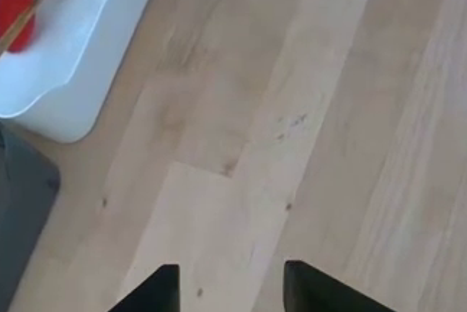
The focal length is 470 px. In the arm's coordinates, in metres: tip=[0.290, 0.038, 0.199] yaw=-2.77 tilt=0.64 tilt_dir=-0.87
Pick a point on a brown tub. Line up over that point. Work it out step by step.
Brown tub: at (0, 244)
Going straight down, the gripper lands at: (275, 304)
Offset right in the picture ≈ -0.183 m
Offset up in the picture ≈ 0.040 m
Picture right, in the arm's axes = (cos(yaw), sin(yaw)) = (cos(-2.77), sin(-2.77)) = (-0.932, -0.363)
Picture up, in the arm's axes = (-sin(yaw), cos(yaw)) = (0.363, -0.932)
Move = offset right × picture right + offset up × picture up = -0.183 × (-0.932, -0.363) + 0.040 × (0.363, -0.932) = (0.185, 0.029) m
Goal = tip + move = (0.290, 0.038) + (0.185, 0.029) = (0.475, 0.067) m
Distance to move = √(0.185² + 0.029²) = 0.187 m
Lined up before the move (within 0.02 m)? 0.187 ≥ 0.02, so no
